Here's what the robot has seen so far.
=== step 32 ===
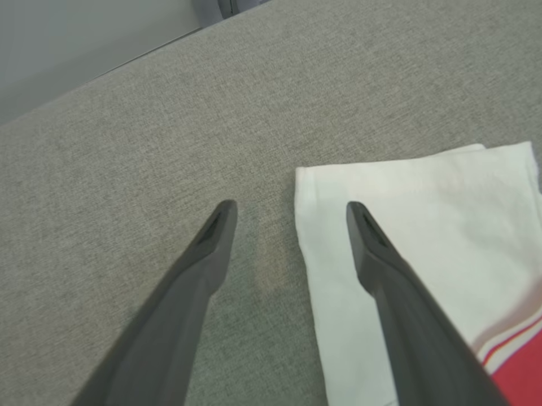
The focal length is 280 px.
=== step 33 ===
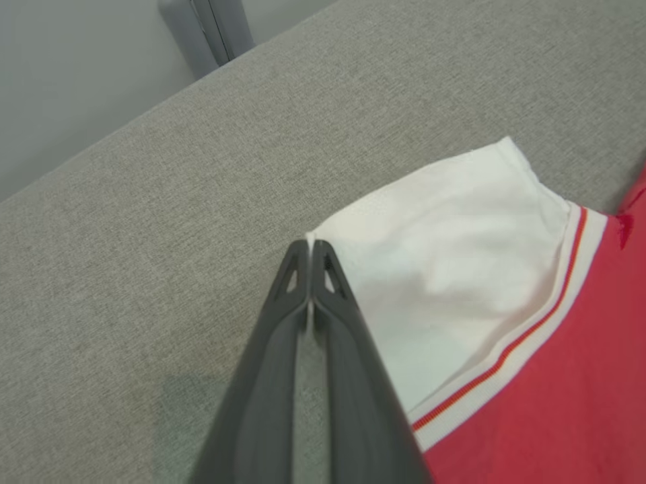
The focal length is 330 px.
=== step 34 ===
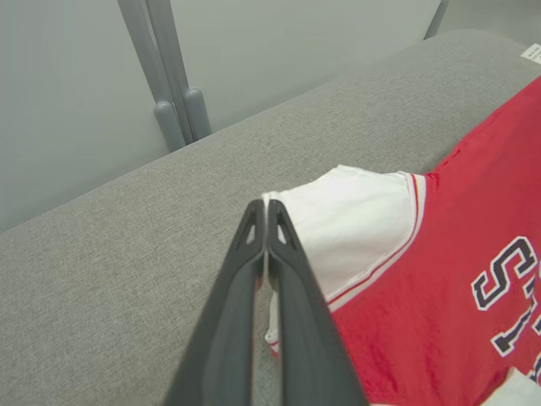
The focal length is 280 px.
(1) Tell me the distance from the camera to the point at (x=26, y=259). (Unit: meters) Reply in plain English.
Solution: Approximately 0.231 metres.
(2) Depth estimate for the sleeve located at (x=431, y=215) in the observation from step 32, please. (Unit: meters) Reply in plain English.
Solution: Depth: 0.134 metres.
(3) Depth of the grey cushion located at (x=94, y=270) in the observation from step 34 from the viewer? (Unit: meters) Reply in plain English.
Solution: 0.221 metres or so.
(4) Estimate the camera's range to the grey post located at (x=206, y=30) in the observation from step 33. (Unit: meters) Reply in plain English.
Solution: It's about 0.446 metres away.
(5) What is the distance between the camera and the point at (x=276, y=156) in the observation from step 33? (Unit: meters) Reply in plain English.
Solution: Estimated at 0.184 metres.
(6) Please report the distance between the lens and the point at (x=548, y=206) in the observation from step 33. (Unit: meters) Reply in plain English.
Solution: Close to 0.157 metres.
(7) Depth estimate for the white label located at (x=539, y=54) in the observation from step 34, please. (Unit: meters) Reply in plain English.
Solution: I'd estimate 0.476 metres.
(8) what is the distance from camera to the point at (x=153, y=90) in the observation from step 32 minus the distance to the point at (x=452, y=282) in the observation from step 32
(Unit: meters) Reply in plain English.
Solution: The point at (x=153, y=90) in the observation from step 32 is 0.038 metres farther back.
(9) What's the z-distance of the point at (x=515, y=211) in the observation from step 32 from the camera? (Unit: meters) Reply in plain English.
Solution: The depth is 0.128 metres.
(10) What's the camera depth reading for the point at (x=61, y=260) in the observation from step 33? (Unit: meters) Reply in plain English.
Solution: About 0.170 metres from the camera.
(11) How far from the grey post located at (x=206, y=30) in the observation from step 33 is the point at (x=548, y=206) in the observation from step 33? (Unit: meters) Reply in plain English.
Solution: 0.488 metres or so.
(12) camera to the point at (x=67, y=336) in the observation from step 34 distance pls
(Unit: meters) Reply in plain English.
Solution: The camera is 0.192 metres from the point at (x=67, y=336) in the observation from step 34.
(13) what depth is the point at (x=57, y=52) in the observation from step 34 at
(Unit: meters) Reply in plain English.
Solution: I'd estimate 0.372 metres.
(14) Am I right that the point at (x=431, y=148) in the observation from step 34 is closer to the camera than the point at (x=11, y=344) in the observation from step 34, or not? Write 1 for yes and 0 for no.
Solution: 0
